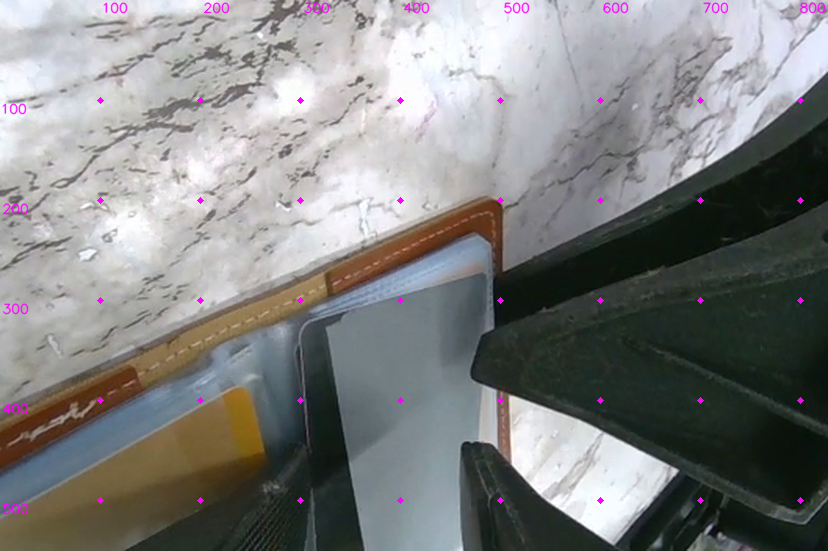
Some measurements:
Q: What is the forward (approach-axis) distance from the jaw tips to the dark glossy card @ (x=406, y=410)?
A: 0.021 meters.
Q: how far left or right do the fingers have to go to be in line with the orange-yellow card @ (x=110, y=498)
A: Left: 0.049 meters.
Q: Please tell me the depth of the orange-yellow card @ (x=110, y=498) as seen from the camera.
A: 0.123 meters.
